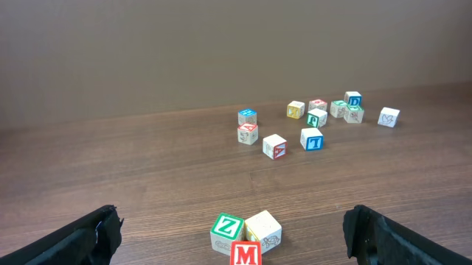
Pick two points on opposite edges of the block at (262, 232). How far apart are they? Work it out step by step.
True span ≈ 3.8 cm
Edge pixels: (254, 216), (271, 247)
Span in the image = √((271 - 254)² + (247 - 216)²) = 35 px
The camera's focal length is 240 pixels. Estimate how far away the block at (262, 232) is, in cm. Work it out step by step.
Depth = focal length · true span / span in the image = 240 · 3.8 / 35 = 26.1 cm
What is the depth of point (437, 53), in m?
0.648
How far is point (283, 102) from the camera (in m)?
0.621
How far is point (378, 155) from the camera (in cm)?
40.9
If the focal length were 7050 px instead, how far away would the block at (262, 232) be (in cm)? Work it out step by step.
Depth = focal length · true span / span in the image = 7050 · 3.8 / 35 = 765.4 cm
